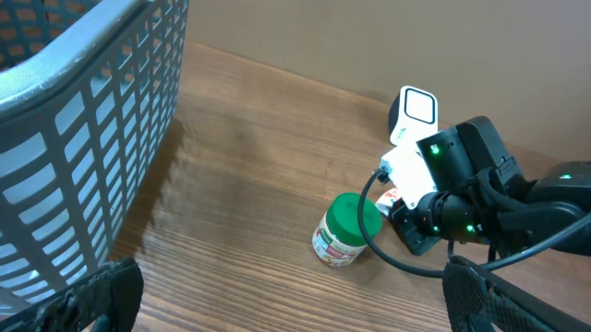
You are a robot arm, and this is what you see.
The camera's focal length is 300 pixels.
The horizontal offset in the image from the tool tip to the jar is 5.3 centimeters right.
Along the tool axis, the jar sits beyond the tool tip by 21.7 centimeters.
